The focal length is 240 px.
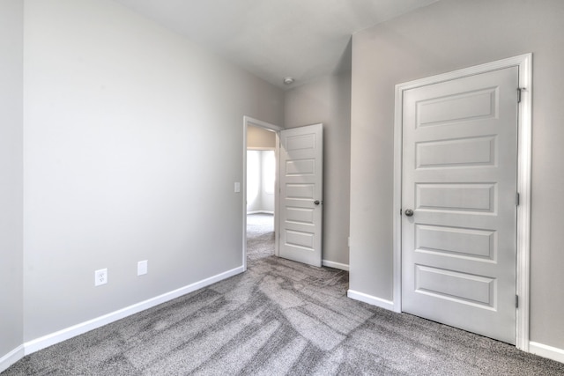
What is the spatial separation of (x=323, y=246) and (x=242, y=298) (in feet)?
4.86

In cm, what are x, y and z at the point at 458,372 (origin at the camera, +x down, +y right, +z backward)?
(114, 109, -149)

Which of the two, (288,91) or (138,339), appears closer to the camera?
(138,339)

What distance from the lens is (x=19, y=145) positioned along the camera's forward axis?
1589 millimetres

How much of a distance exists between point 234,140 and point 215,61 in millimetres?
934

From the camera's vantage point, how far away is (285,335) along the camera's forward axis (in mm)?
1854

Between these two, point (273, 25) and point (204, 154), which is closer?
point (273, 25)

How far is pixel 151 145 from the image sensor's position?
2295 mm

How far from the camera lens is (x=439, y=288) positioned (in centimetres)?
202

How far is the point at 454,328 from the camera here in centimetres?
194

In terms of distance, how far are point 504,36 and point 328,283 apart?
2.71 meters

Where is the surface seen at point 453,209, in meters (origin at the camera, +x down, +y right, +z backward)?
(0.17, 1.39, -1.97)

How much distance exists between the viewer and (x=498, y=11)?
1.78 metres

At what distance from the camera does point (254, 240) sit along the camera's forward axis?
16.5 ft

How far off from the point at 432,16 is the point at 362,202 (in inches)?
66.6

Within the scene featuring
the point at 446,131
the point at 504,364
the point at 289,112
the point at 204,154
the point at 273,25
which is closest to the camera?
the point at 504,364

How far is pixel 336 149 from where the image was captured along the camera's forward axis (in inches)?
134

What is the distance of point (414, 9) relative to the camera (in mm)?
2090

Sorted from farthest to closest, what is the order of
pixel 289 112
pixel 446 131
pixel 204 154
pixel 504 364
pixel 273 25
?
pixel 289 112 → pixel 204 154 → pixel 273 25 → pixel 446 131 → pixel 504 364

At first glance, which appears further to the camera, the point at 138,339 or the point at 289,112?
the point at 289,112

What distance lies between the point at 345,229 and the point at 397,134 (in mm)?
1559

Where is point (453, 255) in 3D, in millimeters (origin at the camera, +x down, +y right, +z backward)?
(550, 1389, -1969)

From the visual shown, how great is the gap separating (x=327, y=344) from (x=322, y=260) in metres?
1.79
